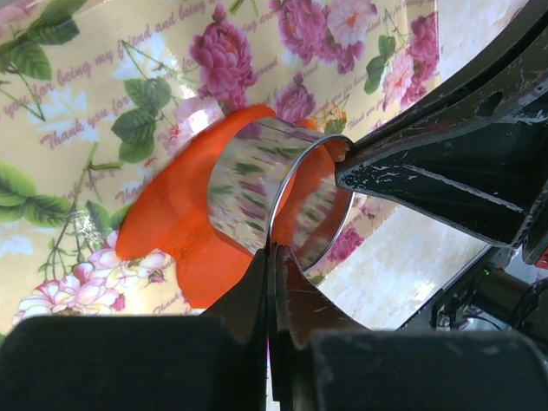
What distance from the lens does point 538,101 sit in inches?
4.10

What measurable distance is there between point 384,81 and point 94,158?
180 millimetres

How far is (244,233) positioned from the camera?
15.2 cm

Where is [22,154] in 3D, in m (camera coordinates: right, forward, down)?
(-0.090, 0.133, -0.018)

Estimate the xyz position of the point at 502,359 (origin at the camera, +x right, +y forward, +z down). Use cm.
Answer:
(2.0, 3.2, 1.3)

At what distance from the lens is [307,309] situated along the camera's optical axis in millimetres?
85

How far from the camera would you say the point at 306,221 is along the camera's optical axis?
0.606ft

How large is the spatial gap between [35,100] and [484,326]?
0.58m

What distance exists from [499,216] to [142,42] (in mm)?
153

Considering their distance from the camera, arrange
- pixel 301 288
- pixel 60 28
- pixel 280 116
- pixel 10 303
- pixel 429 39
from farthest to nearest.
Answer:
pixel 429 39, pixel 280 116, pixel 10 303, pixel 60 28, pixel 301 288

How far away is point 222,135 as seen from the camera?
0.575 feet

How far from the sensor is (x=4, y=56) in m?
0.12

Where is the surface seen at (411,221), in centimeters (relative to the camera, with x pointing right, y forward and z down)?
(12.8, 34.9, 1.5)

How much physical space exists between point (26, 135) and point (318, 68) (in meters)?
0.14

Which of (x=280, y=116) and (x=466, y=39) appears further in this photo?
(x=466, y=39)

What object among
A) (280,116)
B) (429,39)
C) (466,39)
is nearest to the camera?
(280,116)

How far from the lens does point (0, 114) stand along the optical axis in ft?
0.41

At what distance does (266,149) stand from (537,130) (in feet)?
0.30

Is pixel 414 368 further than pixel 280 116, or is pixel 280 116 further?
pixel 280 116

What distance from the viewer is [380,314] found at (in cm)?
38.8

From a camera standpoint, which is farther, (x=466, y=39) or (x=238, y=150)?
(x=466, y=39)

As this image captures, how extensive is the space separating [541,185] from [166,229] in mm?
152

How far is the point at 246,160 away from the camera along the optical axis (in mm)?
151
